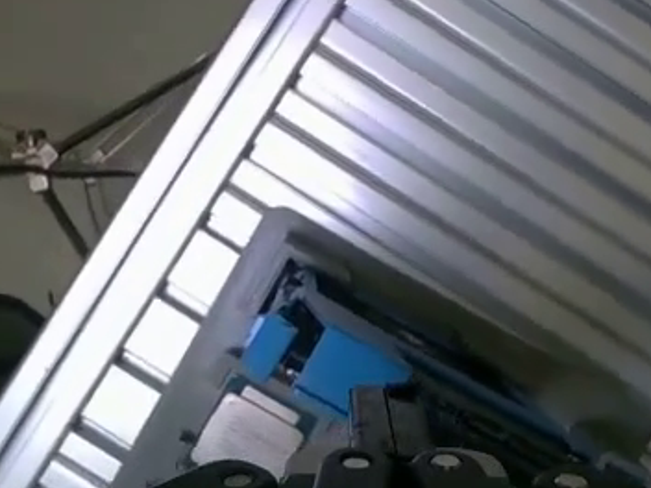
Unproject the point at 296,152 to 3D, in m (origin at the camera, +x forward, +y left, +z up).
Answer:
(0.351, 0.014, 0.044)

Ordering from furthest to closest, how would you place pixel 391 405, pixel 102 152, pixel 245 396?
pixel 102 152, pixel 245 396, pixel 391 405

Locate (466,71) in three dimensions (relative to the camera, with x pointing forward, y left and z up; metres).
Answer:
(0.348, -0.068, 0.083)

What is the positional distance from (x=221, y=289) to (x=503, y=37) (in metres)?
0.181

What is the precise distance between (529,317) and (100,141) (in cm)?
88.4

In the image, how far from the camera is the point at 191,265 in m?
0.354

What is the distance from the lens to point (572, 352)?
0.358m

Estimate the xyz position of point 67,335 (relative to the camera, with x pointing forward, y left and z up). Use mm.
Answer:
(353, 123, -43)

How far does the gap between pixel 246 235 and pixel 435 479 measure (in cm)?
24.6

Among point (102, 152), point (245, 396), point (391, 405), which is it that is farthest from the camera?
point (102, 152)

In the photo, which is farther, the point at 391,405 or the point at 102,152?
the point at 102,152

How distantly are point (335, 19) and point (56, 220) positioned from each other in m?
0.897

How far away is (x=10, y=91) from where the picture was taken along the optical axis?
3.670ft

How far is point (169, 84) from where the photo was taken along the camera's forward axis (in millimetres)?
1103

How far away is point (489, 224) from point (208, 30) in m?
0.866

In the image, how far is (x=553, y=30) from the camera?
346 millimetres

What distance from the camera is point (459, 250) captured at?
0.355 m

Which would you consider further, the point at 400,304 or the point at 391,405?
the point at 400,304

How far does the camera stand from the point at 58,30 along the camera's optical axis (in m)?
1.112

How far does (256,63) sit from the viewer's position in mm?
347

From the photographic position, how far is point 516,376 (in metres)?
0.357

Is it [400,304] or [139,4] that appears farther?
[139,4]

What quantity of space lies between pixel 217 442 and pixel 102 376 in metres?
0.067
